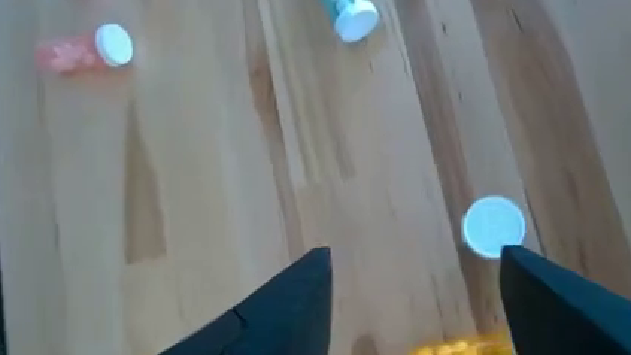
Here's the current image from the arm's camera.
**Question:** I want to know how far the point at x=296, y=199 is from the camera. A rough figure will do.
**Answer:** ~0.30 m

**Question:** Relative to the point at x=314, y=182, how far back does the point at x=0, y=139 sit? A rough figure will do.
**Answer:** ~0.09 m

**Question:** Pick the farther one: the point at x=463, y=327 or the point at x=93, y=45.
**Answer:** The point at x=93, y=45

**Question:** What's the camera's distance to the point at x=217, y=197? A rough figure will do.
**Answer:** ~0.32 m

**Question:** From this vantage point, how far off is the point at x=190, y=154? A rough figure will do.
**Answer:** ~0.33 m

